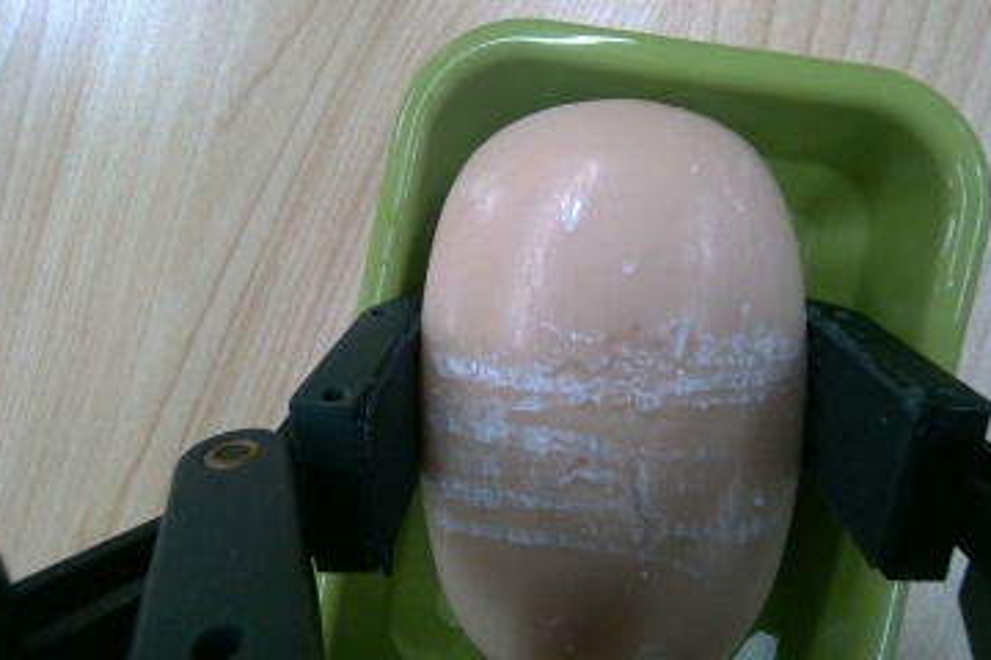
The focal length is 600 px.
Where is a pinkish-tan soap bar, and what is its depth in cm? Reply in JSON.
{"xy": [615, 295], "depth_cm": 6.9}
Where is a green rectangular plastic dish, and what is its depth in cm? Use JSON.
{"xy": [868, 144], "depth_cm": 10.1}
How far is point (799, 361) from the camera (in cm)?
7.7
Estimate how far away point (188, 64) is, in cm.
14.3
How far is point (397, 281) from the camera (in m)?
0.093
